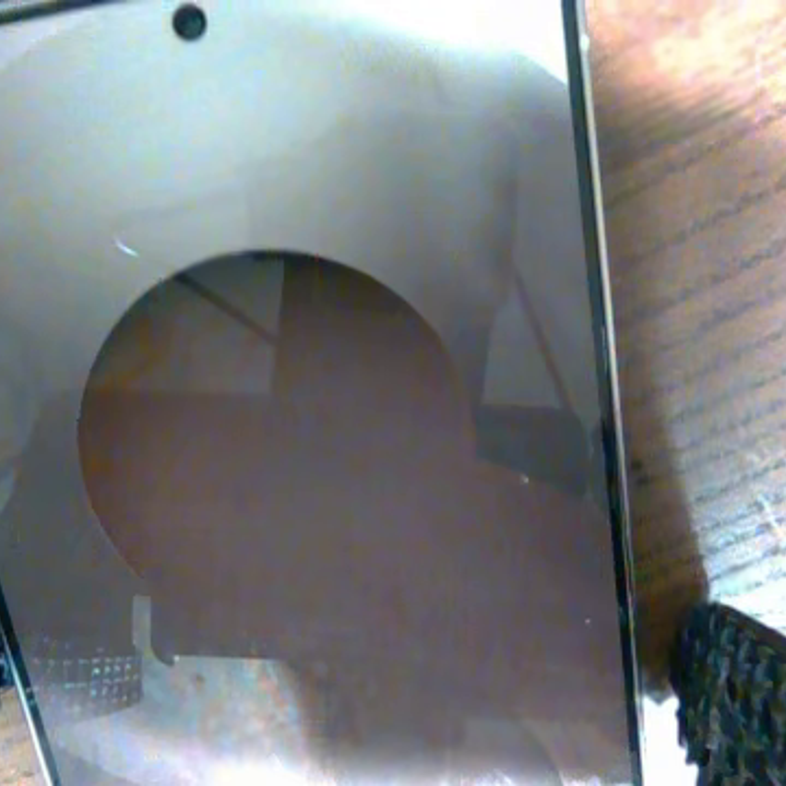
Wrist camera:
* **lateral and vertical end effector move to the phone at <271, 374>:** 8 mm left / 36 mm up
* **the phone at <271, 374> ahead of fingertips along the approach axis:** 8 mm
